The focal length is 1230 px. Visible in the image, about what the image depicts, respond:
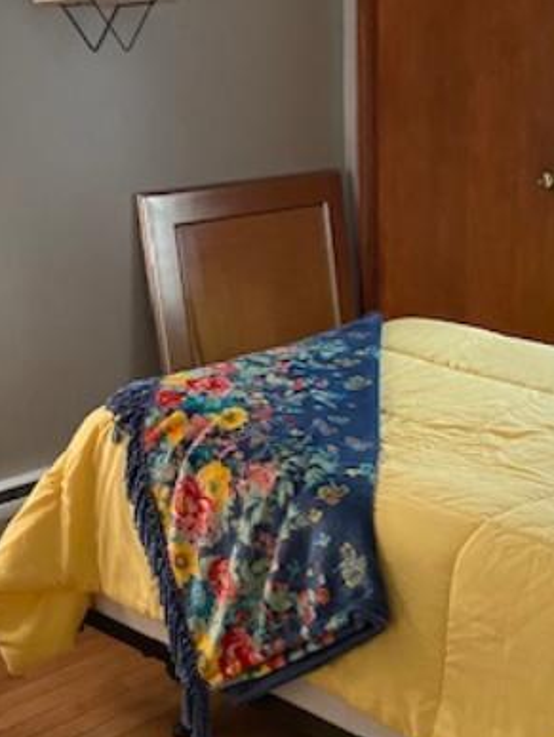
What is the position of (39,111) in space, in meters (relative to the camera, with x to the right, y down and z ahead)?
(-0.62, -0.68, 3.29)

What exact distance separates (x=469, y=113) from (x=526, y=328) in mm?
682

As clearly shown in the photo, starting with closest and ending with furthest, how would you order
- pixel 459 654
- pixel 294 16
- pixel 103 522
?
pixel 459 654 < pixel 103 522 < pixel 294 16

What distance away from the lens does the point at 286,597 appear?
6.99 ft

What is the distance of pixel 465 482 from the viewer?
2.11m

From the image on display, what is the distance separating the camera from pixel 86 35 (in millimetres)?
3361

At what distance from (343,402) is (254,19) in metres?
1.72

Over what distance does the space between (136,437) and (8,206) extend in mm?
1090

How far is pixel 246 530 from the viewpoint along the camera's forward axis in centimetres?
219

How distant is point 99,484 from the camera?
252 cm

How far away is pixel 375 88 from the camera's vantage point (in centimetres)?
400

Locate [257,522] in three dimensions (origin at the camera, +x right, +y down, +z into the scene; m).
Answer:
(-0.03, 0.27, 2.19)

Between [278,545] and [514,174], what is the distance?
74.6 inches

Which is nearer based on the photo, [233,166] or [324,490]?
[324,490]

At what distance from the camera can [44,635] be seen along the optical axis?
2.62 metres

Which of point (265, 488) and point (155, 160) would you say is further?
point (155, 160)

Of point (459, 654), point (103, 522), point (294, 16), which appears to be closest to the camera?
point (459, 654)

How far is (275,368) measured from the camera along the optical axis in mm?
2710

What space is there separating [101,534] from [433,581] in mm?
817

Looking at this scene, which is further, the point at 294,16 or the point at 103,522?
the point at 294,16

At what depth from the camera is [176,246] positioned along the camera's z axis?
11.9ft

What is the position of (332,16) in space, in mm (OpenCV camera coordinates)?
(183, -1158, 4038)

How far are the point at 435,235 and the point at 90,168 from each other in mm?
1130
